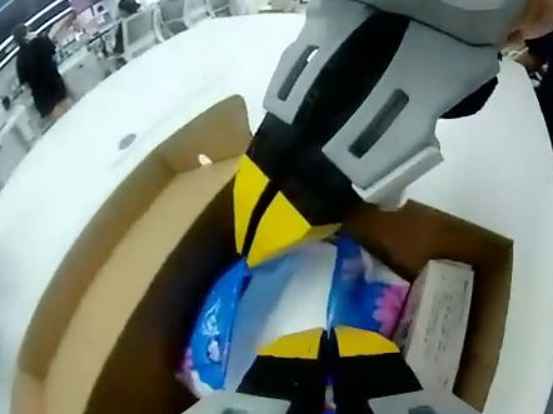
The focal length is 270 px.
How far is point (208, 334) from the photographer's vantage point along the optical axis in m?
0.128

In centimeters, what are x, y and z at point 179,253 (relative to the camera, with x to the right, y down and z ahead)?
(-5.0, 2.3, 12.7)

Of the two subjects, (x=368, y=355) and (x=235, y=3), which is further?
(x=235, y=3)

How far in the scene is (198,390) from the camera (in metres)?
0.121

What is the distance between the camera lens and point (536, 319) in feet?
0.393

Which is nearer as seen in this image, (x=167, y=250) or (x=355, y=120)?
(x=355, y=120)

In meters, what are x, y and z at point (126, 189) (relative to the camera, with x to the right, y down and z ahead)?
(-0.151, -0.017, 0.234)

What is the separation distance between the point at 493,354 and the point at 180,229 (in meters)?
0.159

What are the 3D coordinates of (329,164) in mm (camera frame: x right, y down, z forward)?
(18, -15, 89)

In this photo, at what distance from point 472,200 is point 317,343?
211mm

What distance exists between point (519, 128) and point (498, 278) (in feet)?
1.083

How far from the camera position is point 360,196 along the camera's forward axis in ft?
0.283

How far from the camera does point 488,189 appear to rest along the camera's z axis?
204 millimetres

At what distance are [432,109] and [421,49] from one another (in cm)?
2.1

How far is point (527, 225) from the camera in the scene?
0.170 m

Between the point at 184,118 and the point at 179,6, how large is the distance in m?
2.929

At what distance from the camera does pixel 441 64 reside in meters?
0.058

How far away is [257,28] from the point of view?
64.5 cm

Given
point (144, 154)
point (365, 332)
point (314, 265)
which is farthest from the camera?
point (144, 154)

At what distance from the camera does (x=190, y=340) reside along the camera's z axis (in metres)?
0.135

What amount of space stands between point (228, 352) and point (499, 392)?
0.622 feet

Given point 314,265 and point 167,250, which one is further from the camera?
point 314,265

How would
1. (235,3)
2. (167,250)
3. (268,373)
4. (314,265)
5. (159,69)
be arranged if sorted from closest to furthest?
(268,373), (167,250), (314,265), (159,69), (235,3)
